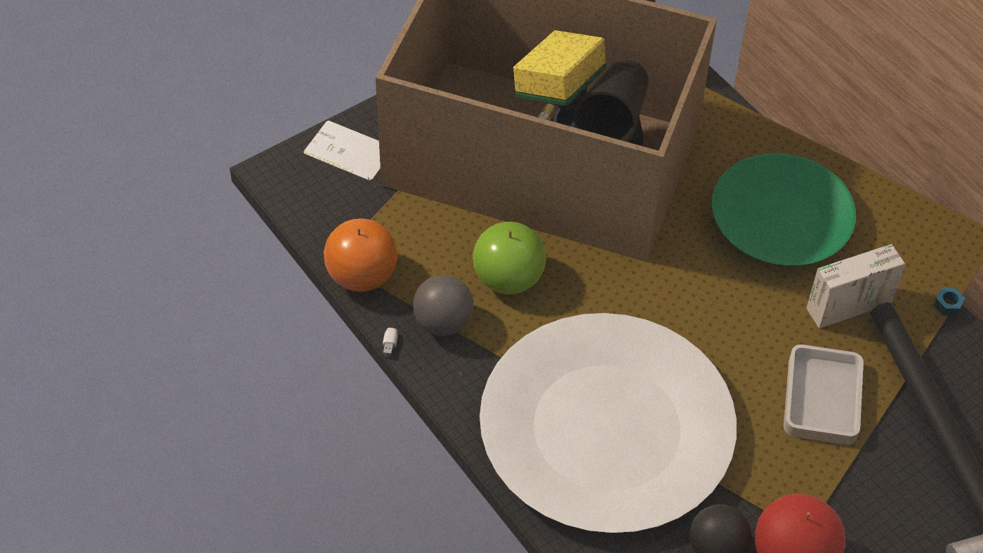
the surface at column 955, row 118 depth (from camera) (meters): 2.08
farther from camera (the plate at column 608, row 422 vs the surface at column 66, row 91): surface at column 66, row 91
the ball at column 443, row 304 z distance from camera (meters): 1.71
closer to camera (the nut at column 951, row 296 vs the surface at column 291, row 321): nut at column 951, row 296
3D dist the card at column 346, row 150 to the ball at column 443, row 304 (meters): 0.28
